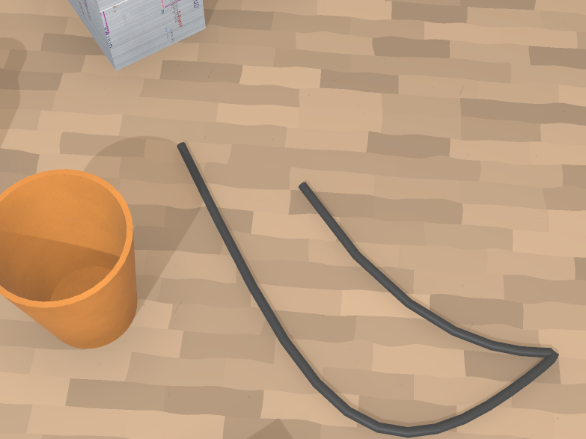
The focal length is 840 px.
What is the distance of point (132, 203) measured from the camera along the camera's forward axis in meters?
0.509

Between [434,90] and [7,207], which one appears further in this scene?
[434,90]

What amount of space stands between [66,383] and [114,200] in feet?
0.371

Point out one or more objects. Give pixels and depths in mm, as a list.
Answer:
- cup (67, 256): 470 mm

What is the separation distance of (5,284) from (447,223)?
0.256 meters

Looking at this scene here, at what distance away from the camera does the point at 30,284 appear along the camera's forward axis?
17.66 inches

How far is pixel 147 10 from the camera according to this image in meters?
0.526

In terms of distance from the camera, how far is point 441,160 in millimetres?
527

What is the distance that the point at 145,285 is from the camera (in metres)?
0.484

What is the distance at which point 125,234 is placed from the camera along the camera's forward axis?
1.387 feet

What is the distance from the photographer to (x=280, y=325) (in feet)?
1.538

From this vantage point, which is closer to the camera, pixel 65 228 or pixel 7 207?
pixel 7 207

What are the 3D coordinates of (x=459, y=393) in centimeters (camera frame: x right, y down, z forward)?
(9.1, 9.5, 45.8)

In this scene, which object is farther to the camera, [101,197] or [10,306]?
[10,306]

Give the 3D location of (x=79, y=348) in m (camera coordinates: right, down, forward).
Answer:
(-0.119, 0.072, 0.466)

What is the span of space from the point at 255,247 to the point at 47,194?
0.422 feet

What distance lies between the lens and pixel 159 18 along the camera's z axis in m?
0.538

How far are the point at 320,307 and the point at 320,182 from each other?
83 millimetres
